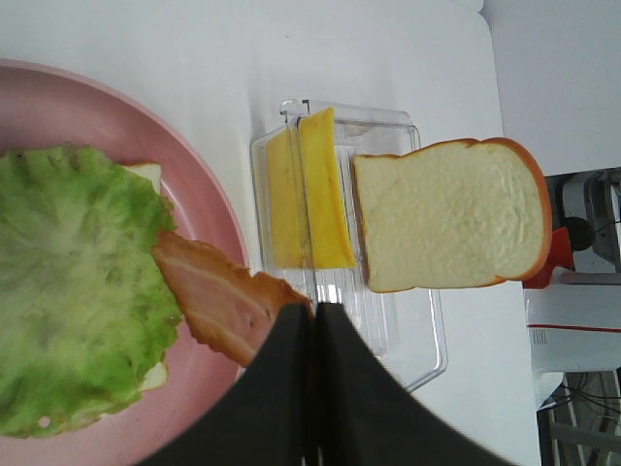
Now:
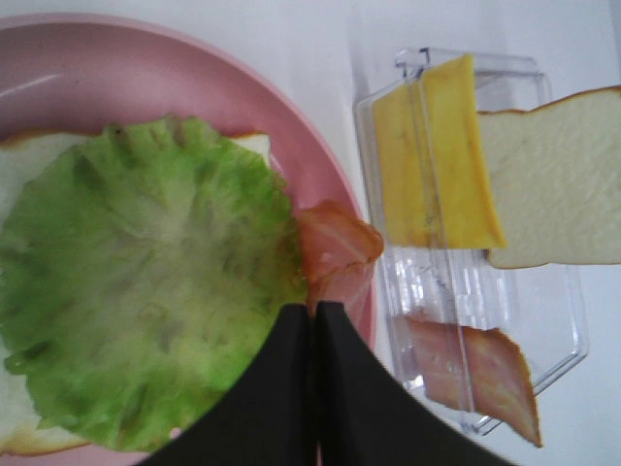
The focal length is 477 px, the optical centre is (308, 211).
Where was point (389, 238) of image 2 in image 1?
[274, 260]
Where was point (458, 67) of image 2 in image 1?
[323, 118]
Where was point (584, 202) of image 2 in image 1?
[440, 235]
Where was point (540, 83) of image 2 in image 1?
[413, 133]
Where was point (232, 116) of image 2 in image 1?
[128, 147]
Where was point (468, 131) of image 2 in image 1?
[329, 171]
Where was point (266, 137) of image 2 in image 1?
[158, 166]
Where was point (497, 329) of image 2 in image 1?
hidden
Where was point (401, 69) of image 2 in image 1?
[283, 116]
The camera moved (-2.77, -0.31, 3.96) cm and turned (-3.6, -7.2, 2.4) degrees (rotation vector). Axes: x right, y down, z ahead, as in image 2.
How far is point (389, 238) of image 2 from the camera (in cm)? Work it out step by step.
Same point in image 1: (274, 260)
Lens distortion: small
Corrected for the turn = (274, 260) rotated by (3.6, 7.2, -2.4) degrees = (335, 230)
Parallax in x = 335 − 389 = -54 px
Pixels from centre = 335 − 308 = 27 px
Depth = (focal length × move right − pixels from centre × move ahead) ÷ parallax = (477 × (-2.77) − 27 × 3.96) ÷ (-54) = (-1321.29 − 106.92) ÷ (-54) = -1428.21 ÷ (-54) = 26.4 cm
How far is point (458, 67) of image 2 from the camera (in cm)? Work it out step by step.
Same point in image 1: (323, 118)
Lens distortion: small
Corrected for the turn = (323, 118) rotated by (3.6, 7.2, -2.4) degrees = (380, 83)
Parallax in x = 380 − 458 = -78 px
Pixels from centre = 380 − 308 = 72 px
Depth = (focal length × move right − pixels from centre × move ahead) ÷ parallax = (477 × (-2.77) − 72 × 3.96) ÷ (-78) = (-1321.29 − 285.12) ÷ (-78) = -1606.41 ÷ (-78) = 20.6 cm
